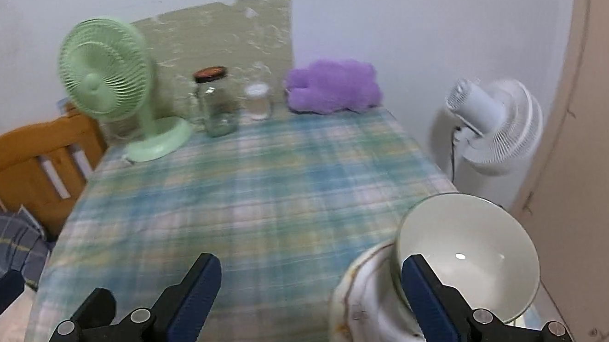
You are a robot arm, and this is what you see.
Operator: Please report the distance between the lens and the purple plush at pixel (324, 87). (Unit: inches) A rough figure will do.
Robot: 24 inches
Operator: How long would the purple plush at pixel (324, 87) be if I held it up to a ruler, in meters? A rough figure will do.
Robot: 0.22 meters
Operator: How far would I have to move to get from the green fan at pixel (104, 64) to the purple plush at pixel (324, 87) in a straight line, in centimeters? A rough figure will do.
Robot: 46 centimeters
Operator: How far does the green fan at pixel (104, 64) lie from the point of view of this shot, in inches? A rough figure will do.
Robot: 14 inches
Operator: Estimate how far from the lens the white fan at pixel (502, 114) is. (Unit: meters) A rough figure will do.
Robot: 0.61 meters
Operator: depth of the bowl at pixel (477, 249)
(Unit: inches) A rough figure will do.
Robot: 9 inches
